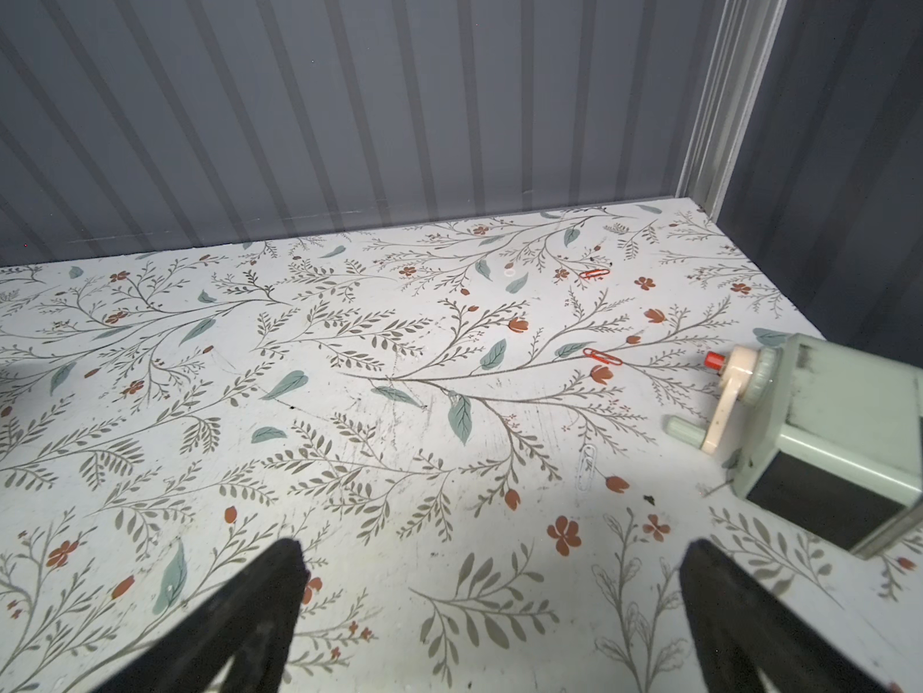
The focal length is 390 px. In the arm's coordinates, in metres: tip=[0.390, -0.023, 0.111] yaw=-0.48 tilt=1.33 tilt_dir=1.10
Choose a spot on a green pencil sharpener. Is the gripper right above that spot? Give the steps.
Green pencil sharpener: at (847, 444)
Going straight down, the gripper lands at: (508, 669)
Gap right in the picture ≈ 0.142 m
Gap up in the picture ≈ 0.057 m
Picture right, in the arm's axes = (cos(yaw), sin(yaw)) = (cos(-0.48), sin(-0.48)) = (0.887, -0.462)
Picture up, in the arm's axes = (-sin(yaw), cos(yaw)) = (0.462, 0.887)
Move = gap right * picture right + gap up * picture up = 0.142 * (0.887, -0.462) + 0.057 * (0.462, 0.887) = (0.152, -0.015) m
Goal = tip + move = (0.390, -0.023) + (0.152, -0.015) = (0.542, -0.038) m
Distance to move = sqrt(0.152^2 + (-0.015)^2) = 0.153 m
Lined up (within 0.02 m)? 0.153 >= 0.02, so no
